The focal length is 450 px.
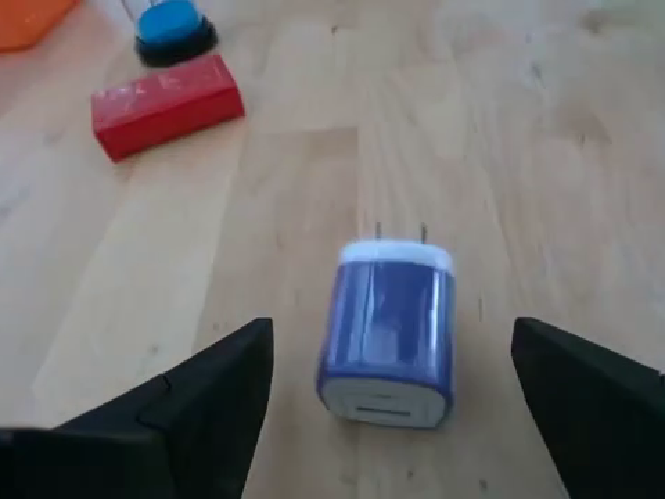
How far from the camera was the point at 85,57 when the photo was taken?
0.892 ft

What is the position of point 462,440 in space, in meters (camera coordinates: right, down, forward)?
(0.030, 0.044, 0.102)

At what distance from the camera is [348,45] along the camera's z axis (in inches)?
9.18

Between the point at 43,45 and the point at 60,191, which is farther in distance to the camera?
the point at 43,45

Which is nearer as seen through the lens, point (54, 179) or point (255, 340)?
point (255, 340)

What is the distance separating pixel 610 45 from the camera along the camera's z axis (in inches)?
7.75

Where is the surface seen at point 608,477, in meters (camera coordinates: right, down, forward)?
(0.046, 0.038, 0.071)

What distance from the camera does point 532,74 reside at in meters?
0.19

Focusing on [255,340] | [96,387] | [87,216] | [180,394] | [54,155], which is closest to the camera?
[180,394]

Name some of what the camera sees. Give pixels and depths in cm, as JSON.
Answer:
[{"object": "red block", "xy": [166, 106], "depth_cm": 19.1}, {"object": "purple charger block", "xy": [387, 333], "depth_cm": 9.0}]

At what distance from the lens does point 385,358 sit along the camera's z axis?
8.8cm

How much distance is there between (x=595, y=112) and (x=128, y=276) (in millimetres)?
182

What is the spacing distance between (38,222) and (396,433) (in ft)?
0.52

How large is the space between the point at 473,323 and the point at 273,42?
197mm

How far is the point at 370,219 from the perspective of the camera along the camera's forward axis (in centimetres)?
15.1

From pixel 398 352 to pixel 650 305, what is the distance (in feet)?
0.25

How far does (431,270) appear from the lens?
3.87 inches

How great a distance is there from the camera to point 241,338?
3.64 inches
